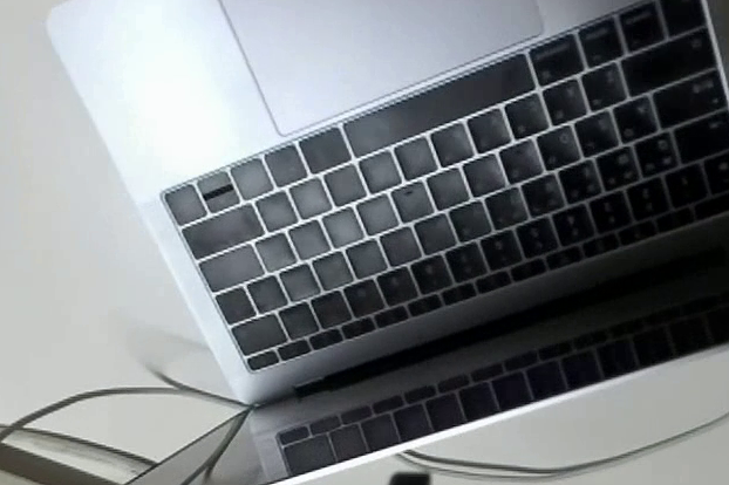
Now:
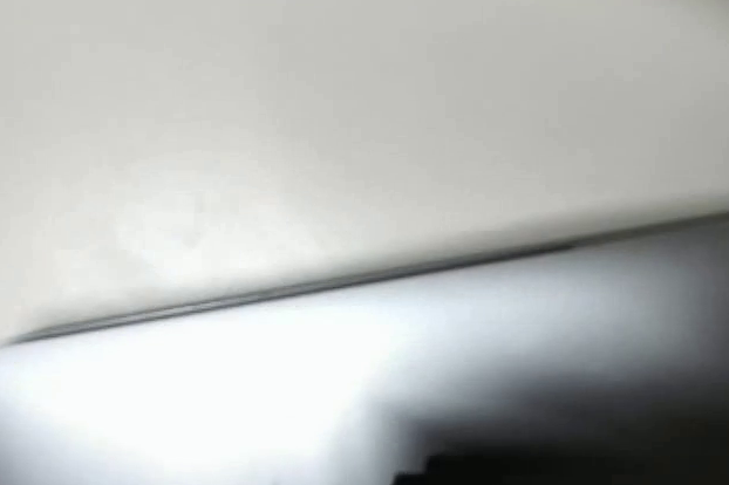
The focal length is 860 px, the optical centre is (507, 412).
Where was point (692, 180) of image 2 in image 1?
out of view
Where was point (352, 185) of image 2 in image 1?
out of view
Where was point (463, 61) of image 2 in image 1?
out of view
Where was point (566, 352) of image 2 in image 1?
out of view
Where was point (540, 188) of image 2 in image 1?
out of view
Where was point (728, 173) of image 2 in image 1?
out of view
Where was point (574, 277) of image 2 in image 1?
out of view
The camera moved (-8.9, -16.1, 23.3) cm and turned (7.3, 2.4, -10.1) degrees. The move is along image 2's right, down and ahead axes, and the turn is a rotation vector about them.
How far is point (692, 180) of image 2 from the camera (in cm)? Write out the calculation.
Same point in image 1: out of view, so can't triangulate
Estimated depth ≈ 17.0 cm
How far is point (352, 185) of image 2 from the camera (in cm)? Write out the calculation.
Same point in image 1: out of view, so can't triangulate
Estimated depth ≈ 17.5 cm
